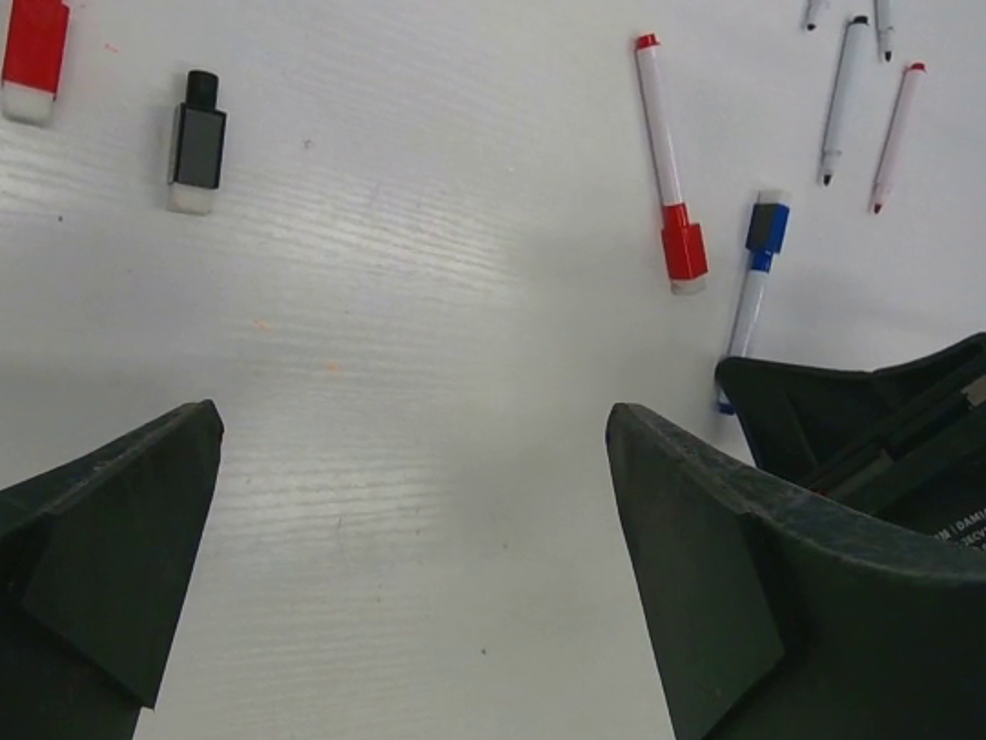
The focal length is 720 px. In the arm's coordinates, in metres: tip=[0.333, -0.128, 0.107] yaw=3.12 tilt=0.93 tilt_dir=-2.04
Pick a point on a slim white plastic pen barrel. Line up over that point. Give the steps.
Slim white plastic pen barrel: at (859, 41)
Spot straight below the gripper: (273, 368)
Gap right in the picture ≈ 0.309 m
Gap up in the picture ≈ 0.152 m
Picture right, in the arm's axes = (cos(yaw), sin(yaw)) = (cos(3.12), sin(3.12)) = (-1.000, 0.022)
Picture up, in the arm's axes = (-sin(yaw), cos(yaw)) = (-0.022, -1.000)
Move = gap right · picture right + gap up · picture up = 0.309 · (-1.000, 0.022) + 0.152 · (-0.022, -1.000) = (-0.312, -0.145) m
Target = tip + move = (0.333, -0.128) + (-0.312, -0.145) = (0.021, -0.273) m
Length of the move = √((-0.312)² + (-0.145)²) = 0.344 m
Lined up before moving (within 0.02 m)? 0.344 ≥ 0.02, so no
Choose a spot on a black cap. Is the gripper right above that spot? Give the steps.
Black cap: at (203, 82)
Spot straight below the gripper: (273, 368)
Gap right in the picture ≈ -0.023 m
Gap up in the picture ≈ 0.086 m
Picture right, in the arm's axes = (cos(yaw), sin(yaw)) = (cos(3.12), sin(3.12)) = (-1.000, 0.022)
Picture up, in the arm's axes = (-sin(yaw), cos(yaw)) = (-0.022, -1.000)
Move = gap right · picture right + gap up · picture up = -0.023 · (-1.000, 0.022) + 0.086 · (-0.022, -1.000) = (0.021, -0.087) m
Target = tip + move = (0.333, -0.128) + (0.021, -0.087) = (0.354, -0.215) m
Length of the move = √(0.021² + (-0.087)²) = 0.089 m
Lined up (within 0.02 m)? 0.089 ≥ 0.02, so no
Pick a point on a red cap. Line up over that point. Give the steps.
Red cap: at (37, 37)
Spot straight below the gripper: (273, 368)
Gap right in the picture ≈ -0.064 m
Gap up in the picture ≈ 0.092 m
Picture right, in the arm's axes = (cos(yaw), sin(yaw)) = (cos(3.12), sin(3.12)) = (-1.000, 0.022)
Picture up, in the arm's axes = (-sin(yaw), cos(yaw)) = (-0.022, -1.000)
Move = gap right · picture right + gap up · picture up = -0.064 · (-1.000, 0.022) + 0.092 · (-0.022, -1.000) = (0.062, -0.093) m
Target = tip + move = (0.333, -0.128) + (0.062, -0.093) = (0.395, -0.221) m
Length of the move = √(0.062² + (-0.093)²) = 0.112 m
Lined up before moving (within 0.02 m)? 0.112 ≥ 0.02, so no
